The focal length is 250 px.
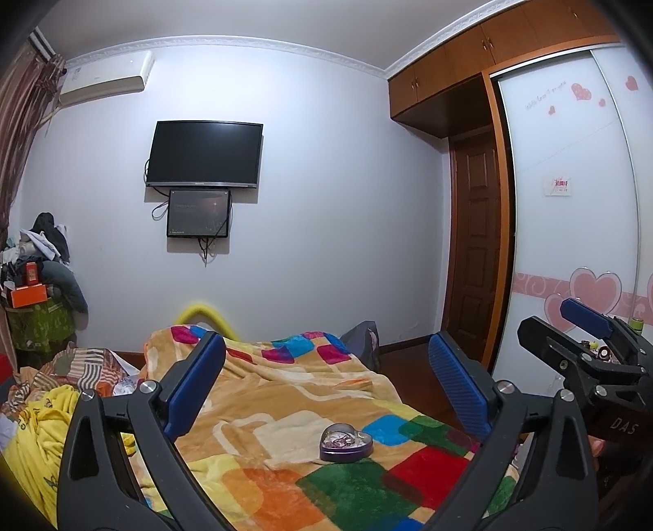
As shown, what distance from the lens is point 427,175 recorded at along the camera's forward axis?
2074 millimetres

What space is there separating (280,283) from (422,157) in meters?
1.669

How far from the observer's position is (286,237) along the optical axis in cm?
163.6

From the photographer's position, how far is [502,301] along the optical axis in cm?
103.9

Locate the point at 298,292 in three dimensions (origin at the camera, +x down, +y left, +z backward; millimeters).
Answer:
(183, 190, -1711)

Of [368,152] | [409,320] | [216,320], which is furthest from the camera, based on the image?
[409,320]

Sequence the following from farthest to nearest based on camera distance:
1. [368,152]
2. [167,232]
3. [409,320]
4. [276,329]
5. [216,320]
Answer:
[409,320] → [368,152] → [276,329] → [216,320] → [167,232]

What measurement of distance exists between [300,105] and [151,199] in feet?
3.976

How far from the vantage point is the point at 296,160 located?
5.253 ft

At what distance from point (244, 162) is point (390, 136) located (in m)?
1.233

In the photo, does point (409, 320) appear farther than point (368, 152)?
Yes

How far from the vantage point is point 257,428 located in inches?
17.19

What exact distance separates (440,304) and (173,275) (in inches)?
89.44

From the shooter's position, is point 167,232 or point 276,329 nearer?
point 167,232

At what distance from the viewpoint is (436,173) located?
212.2 centimetres

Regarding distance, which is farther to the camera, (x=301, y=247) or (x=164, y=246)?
(x=301, y=247)

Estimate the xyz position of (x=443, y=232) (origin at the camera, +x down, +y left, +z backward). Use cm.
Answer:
(-31.4, -111.9, -221.6)

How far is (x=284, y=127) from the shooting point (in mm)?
1539

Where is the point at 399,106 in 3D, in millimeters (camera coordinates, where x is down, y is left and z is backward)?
(-1322, -608, -1726)

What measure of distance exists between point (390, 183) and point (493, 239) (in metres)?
0.965

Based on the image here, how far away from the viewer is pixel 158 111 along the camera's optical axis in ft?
3.850

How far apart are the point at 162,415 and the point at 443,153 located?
265.9 cm

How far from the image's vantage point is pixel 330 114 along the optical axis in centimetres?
165.6
